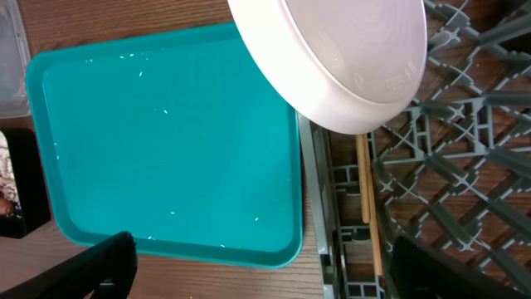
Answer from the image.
* **fingertips to the white bowl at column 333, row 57 (centimeters):** 10.4
